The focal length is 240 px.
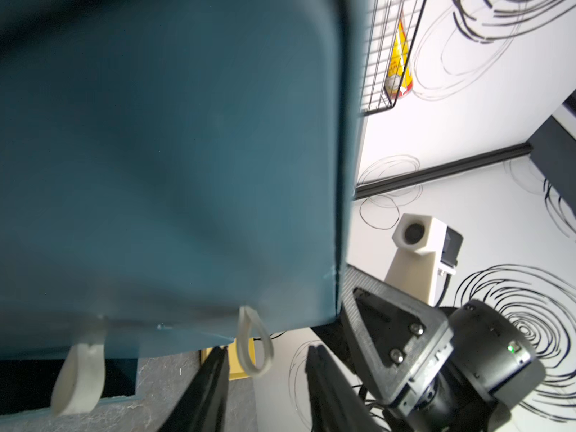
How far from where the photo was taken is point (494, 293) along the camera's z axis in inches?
26.82

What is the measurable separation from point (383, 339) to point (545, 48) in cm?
71.6

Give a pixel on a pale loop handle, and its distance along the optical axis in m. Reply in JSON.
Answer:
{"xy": [242, 336], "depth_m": 0.093}

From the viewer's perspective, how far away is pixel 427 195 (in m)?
0.82

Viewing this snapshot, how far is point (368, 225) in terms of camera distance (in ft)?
2.63

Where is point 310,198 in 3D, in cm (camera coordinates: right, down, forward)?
(0.4, -0.3, 4.9)

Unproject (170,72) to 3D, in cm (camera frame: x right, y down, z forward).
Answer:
(-1.6, -1.8, 3.2)

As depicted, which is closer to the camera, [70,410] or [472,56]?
[70,410]

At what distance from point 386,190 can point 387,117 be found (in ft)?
0.89

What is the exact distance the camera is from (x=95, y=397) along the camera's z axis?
9.1cm

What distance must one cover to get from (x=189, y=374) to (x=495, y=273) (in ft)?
2.59

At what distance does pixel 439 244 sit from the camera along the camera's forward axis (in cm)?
21.5

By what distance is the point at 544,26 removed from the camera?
0.50 metres

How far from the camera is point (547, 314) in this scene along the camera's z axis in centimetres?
65.4

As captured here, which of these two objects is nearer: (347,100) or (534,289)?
(347,100)

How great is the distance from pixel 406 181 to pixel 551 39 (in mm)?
393

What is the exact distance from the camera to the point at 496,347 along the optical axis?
0.22 m

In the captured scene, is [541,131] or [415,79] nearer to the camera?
[415,79]
